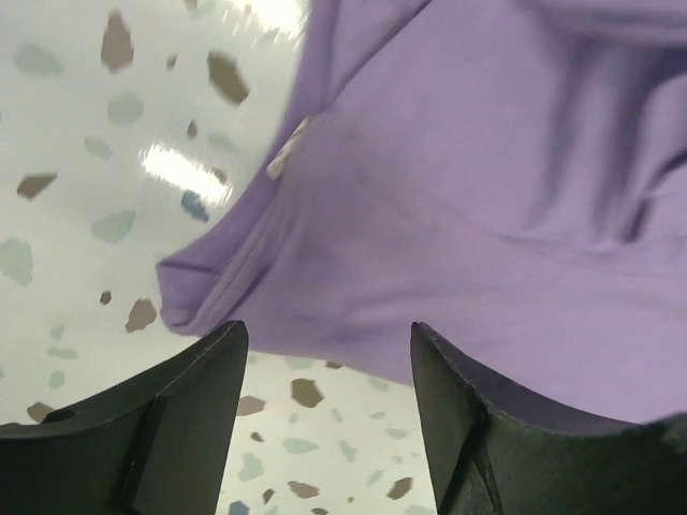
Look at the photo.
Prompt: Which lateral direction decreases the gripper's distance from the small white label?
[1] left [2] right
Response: 1

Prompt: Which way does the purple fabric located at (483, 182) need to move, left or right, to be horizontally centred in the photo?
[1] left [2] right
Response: 1

